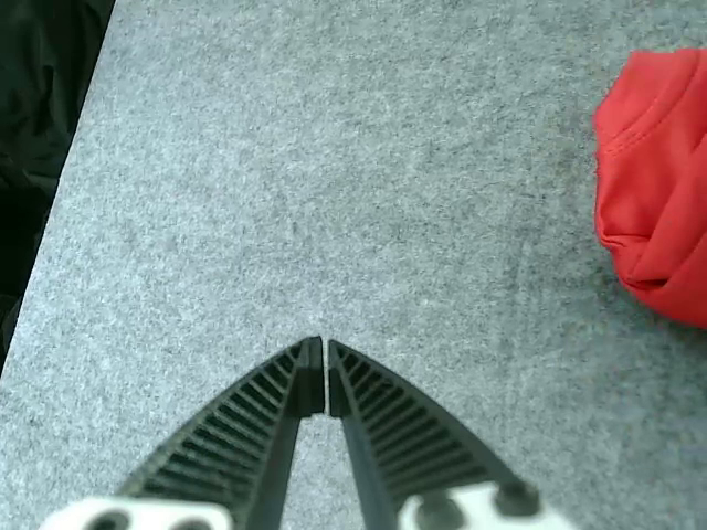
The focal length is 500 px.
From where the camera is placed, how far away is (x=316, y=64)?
33.4 cm

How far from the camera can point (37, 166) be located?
1.835 ft

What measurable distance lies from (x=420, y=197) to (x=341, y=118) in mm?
78

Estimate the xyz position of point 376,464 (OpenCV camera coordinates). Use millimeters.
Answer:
(5, 36, 90)

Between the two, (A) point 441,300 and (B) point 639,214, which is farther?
(A) point 441,300

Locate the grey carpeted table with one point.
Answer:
[330,165]

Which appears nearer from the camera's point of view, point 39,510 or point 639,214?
point 639,214

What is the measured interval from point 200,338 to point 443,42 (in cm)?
23.7

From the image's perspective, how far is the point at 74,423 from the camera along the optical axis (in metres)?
0.348

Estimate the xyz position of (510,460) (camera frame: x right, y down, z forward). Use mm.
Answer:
(75, 91, 233)

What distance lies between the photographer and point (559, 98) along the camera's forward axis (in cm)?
26.2

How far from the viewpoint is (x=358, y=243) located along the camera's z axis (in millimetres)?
291

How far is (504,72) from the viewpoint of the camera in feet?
0.912

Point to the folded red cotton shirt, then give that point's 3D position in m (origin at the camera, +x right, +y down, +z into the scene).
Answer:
[652,209], at (0.124, -0.023, 0.206)

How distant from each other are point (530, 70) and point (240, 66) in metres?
0.202

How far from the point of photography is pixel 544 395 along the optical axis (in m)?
0.234

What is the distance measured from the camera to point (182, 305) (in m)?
0.334

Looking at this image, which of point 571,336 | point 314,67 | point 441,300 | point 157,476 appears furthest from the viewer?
point 314,67

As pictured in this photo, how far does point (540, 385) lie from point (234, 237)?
0.205m
